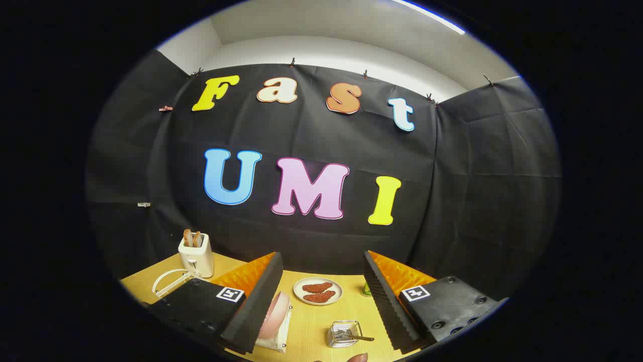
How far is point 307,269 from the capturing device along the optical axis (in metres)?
0.799

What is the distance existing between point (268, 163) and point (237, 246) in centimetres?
53.7

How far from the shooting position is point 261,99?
0.758 meters

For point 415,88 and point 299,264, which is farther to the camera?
point 415,88

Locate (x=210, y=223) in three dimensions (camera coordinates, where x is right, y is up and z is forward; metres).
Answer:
(-0.628, -0.227, 0.718)

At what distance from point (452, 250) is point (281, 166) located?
1.091 metres

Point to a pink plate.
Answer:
(275, 312)

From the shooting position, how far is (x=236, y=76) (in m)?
0.716

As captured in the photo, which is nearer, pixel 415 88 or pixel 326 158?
pixel 326 158

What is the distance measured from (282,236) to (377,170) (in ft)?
2.114

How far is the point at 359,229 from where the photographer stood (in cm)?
85.0

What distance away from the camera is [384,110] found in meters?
0.879

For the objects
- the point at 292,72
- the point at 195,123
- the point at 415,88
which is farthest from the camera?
the point at 415,88

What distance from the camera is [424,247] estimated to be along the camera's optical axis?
84.3 cm

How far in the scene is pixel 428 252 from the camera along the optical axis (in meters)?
0.806

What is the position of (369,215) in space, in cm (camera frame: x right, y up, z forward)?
(23.8, -17.3, 85.9)

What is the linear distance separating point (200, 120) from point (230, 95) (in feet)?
0.822

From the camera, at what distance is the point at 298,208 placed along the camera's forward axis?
2.622ft
